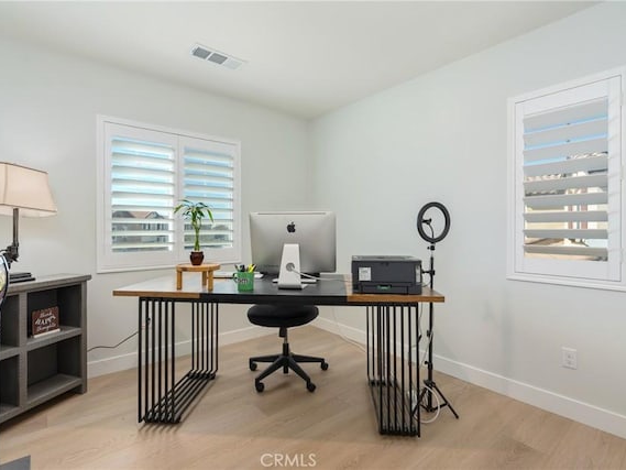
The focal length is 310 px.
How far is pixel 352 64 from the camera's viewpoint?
2.68m

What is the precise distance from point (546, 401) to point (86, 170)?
384 cm

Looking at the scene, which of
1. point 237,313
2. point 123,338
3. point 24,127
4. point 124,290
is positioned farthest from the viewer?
point 237,313

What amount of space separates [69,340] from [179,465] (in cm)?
144

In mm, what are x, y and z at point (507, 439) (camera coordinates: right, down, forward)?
(1118, 1174, 1801)

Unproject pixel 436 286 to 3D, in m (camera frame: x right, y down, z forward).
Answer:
(1.08, 0.45, 2.74)

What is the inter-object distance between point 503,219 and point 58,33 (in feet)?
11.4

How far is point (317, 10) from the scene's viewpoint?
6.58ft

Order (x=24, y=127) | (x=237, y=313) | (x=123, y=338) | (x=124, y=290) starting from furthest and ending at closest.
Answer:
(x=237, y=313)
(x=123, y=338)
(x=24, y=127)
(x=124, y=290)

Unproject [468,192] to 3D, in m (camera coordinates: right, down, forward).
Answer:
(1.26, -0.35, 2.54)

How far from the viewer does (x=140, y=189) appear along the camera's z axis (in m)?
2.81

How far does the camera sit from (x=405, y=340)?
3017 mm

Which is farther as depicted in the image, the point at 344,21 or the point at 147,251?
the point at 147,251

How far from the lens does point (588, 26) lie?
196 centimetres

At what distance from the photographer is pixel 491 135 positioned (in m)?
2.39

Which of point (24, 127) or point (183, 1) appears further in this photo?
point (24, 127)

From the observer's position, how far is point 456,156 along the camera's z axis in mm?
2613

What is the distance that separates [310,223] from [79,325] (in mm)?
1881

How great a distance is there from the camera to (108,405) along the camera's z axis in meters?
2.15

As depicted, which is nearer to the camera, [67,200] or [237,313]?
[67,200]

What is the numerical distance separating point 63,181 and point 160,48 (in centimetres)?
129

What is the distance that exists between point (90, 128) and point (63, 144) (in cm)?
25

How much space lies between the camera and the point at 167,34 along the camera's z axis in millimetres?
2251
